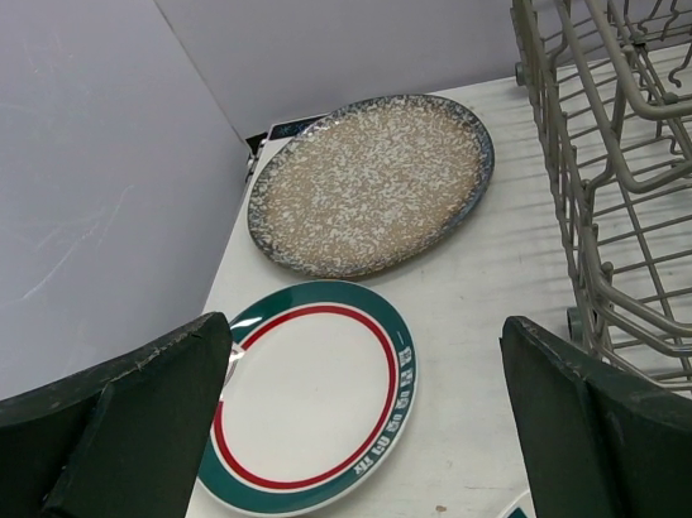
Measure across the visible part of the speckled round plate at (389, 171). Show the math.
Physical span ≈ 27.0 cm
Edge pixels: (257, 246), (482, 125)
Span in the image = sqrt((482 - 257)^2 + (246 - 125)^2) = 255 px
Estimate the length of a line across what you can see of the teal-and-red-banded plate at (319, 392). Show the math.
Physical span ≈ 19.2 cm
Edge pixels: (289, 516), (339, 282)
Span in the image = sqrt((339 - 289)^2 + (516 - 282)^2) = 239 px
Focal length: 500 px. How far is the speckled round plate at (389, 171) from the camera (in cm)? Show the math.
Depth = focal length * physical span / span in the image = 500 * 27.0 / 255 = 52.9 cm
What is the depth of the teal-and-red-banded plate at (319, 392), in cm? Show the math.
Depth = focal length * physical span / span in the image = 500 * 19.2 / 239 = 40.2 cm
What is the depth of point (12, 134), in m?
0.373
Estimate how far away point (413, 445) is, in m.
0.357
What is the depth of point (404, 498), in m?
0.337
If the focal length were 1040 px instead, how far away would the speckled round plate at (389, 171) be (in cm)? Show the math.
Depth = focal length * physical span / span in the image = 1040 * 27.0 / 255 = 110.1 cm
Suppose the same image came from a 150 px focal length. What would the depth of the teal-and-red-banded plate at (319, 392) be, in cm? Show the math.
Depth = focal length * physical span / span in the image = 150 * 19.2 / 239 = 12.1 cm
